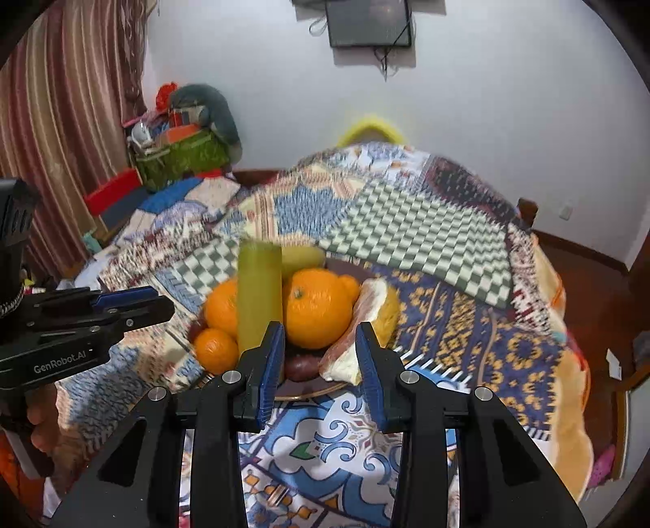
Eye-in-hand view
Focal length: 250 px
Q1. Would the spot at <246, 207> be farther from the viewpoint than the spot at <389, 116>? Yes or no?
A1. no

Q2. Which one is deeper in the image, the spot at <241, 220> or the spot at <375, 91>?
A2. the spot at <375, 91>

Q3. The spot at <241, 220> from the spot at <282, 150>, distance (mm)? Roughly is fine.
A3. 1237 mm

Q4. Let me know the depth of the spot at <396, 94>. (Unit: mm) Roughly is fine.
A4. 976 mm

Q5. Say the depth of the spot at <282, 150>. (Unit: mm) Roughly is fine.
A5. 1438 mm

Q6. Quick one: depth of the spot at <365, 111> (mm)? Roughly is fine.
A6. 1101 mm

